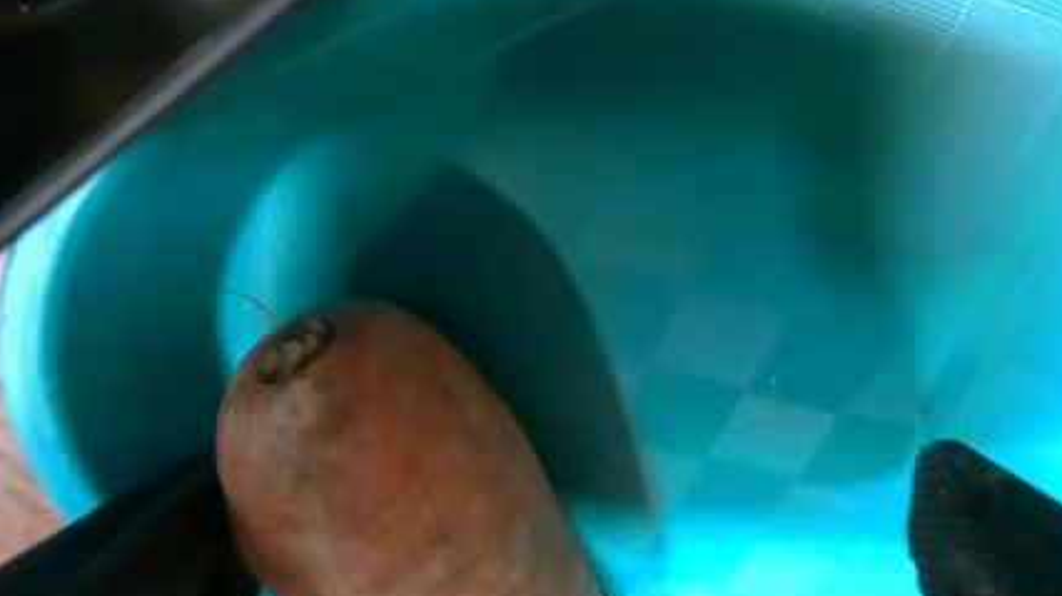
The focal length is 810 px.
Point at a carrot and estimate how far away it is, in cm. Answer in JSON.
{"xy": [405, 534], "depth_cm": 7.5}
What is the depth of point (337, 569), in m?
0.074
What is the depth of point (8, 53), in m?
0.068
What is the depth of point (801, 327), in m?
0.094
